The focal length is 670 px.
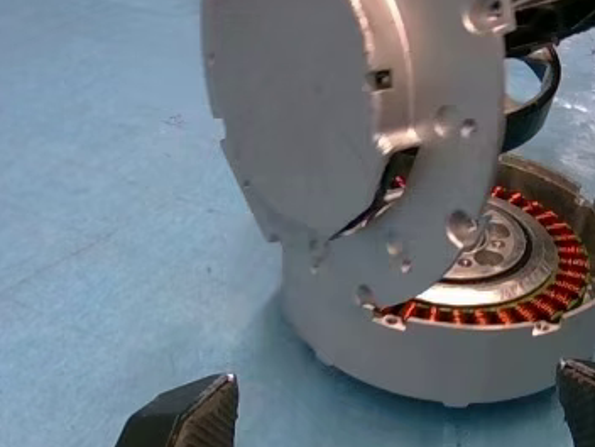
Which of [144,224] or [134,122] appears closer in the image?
[144,224]

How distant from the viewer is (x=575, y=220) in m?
0.19

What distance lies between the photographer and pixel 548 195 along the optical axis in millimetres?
197

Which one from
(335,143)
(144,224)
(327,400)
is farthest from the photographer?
(144,224)

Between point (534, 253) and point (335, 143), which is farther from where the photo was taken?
point (534, 253)

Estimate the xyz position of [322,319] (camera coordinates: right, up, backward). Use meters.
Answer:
(0.006, -0.024, -0.162)

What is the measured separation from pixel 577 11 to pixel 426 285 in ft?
0.26

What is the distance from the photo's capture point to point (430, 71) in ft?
0.37

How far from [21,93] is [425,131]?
26.1cm

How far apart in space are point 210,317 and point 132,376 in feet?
0.10

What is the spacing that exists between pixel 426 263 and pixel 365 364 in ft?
0.13

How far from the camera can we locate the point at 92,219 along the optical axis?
237 mm

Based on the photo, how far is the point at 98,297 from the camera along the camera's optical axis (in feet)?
0.67

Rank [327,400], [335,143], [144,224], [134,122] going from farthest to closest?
1. [134,122]
2. [144,224]
3. [327,400]
4. [335,143]

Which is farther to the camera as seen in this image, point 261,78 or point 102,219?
point 102,219

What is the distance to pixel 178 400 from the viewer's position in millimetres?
90

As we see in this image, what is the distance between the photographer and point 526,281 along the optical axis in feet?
0.52

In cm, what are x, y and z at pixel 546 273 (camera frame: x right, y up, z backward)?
(6.3, -1.3, -16.3)

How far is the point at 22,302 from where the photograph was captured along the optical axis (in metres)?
0.20

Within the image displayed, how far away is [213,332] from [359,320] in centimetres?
5.4

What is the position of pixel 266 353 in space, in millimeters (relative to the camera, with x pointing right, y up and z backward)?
(-8, -36, -182)

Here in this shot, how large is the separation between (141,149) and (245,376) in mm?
135

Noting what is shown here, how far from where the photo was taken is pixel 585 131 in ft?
0.98
